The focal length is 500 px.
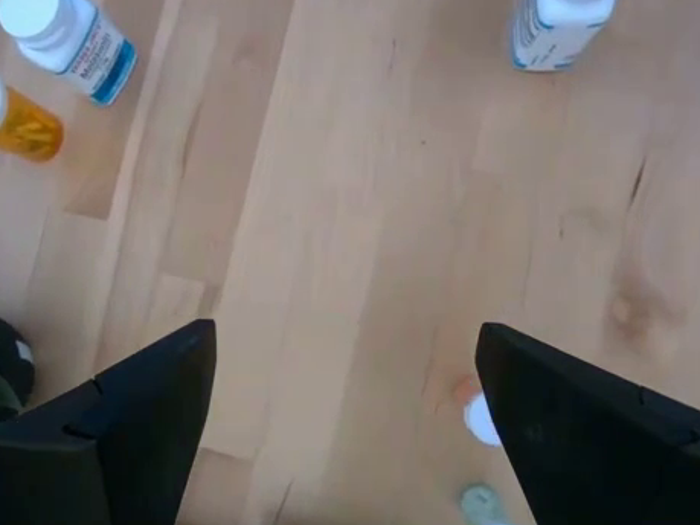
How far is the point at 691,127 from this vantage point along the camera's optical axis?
31.9cm

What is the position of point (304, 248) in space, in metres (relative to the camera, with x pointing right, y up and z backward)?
(-0.031, 0.010, -0.326)

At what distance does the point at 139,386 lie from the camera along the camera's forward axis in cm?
7.0

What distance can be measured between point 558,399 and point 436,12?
31.4 cm

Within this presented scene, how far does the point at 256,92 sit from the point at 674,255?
0.283 m

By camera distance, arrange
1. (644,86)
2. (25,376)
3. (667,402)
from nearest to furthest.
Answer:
1. (667,402)
2. (25,376)
3. (644,86)

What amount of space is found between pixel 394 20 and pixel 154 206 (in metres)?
0.206

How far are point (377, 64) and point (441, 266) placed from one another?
14.0cm

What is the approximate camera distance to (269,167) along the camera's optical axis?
33.0cm

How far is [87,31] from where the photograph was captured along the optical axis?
0.931ft

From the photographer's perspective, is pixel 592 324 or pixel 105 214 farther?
pixel 105 214

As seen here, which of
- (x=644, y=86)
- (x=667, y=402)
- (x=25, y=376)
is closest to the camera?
(x=667, y=402)

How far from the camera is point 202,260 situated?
32.8cm

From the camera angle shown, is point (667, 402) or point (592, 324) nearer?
point (667, 402)

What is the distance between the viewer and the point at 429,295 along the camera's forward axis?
32.0 centimetres

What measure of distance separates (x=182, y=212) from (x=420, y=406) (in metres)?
0.203

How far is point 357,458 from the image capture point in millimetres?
314

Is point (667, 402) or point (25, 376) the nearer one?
point (667, 402)

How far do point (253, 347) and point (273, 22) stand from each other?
0.223 metres

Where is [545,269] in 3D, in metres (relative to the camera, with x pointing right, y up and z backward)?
(0.120, -0.004, -0.317)

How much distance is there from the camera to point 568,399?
0.078 metres

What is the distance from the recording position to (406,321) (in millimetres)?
319

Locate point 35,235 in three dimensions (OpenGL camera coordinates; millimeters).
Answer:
(-227, 19, -335)
